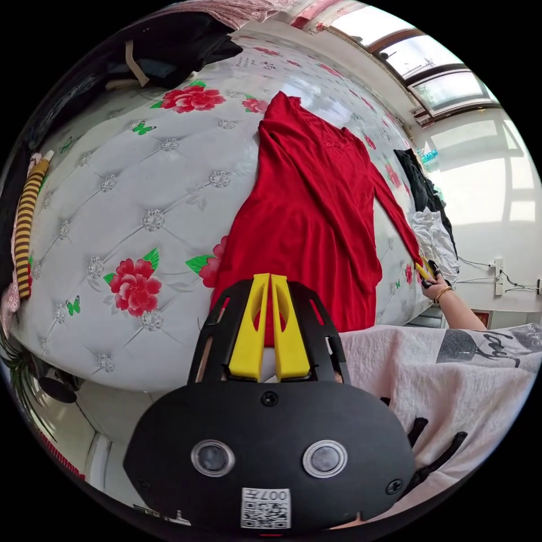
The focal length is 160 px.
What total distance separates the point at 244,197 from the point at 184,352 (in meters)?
0.309

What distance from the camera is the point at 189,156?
0.799 feet

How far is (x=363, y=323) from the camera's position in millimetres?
393

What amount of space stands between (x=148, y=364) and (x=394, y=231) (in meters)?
0.859

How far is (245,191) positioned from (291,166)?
13.3 cm

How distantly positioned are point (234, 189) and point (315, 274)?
24.4 cm

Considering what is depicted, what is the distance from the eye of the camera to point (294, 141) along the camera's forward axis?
327mm

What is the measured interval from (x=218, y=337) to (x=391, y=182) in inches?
36.82

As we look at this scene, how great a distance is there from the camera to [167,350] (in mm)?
219

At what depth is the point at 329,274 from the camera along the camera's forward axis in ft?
1.163

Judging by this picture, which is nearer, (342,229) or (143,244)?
(143,244)

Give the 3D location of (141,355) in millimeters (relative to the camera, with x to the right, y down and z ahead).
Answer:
(-230, 141, 198)

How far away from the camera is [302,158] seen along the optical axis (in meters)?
0.336

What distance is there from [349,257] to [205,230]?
0.336 metres

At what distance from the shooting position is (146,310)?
213 millimetres

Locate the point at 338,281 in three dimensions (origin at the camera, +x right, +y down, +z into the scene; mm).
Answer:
(156, 16, 364)

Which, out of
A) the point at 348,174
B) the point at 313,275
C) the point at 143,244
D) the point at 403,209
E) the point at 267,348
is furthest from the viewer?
the point at 403,209

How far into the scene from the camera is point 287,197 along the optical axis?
0.317m

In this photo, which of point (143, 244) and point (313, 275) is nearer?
point (143, 244)

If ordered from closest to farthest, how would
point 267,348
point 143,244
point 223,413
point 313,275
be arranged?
point 223,413 → point 143,244 → point 267,348 → point 313,275

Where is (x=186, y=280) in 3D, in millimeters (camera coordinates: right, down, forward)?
(-147, 9, 246)

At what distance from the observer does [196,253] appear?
254mm

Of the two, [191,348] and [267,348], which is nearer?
[191,348]
